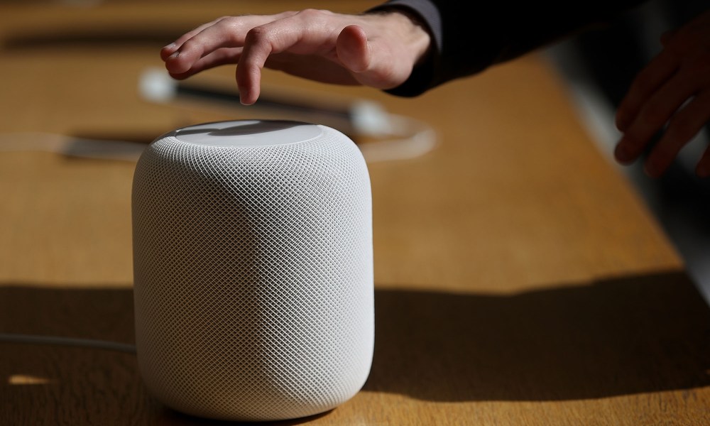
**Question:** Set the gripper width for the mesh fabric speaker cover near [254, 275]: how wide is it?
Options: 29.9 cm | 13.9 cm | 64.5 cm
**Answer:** 13.9 cm

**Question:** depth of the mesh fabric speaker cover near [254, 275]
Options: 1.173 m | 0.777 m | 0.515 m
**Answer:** 0.777 m

